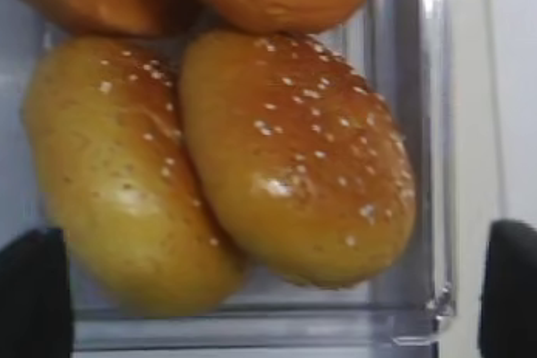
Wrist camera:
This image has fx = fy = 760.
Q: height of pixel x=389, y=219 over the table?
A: Its height is 6.5 centimeters.
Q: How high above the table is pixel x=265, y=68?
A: It's 6.7 centimeters up.
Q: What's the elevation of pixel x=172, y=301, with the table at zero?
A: It's 7.7 centimeters up.
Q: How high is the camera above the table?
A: It's 29.2 centimeters up.
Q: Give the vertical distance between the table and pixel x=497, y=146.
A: It's 0.0 centimeters up.
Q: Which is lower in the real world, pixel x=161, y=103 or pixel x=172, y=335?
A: Pixel x=172, y=335 is lower.
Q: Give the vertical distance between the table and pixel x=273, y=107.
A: Its height is 7.5 centimeters.
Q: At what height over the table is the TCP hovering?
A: I'd estimate 17.1 centimeters.
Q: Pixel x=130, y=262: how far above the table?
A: Its height is 8.8 centimeters.
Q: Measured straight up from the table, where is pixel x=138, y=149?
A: Its height is 8.3 centimeters.
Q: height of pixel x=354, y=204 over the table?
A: Its height is 7.5 centimeters.
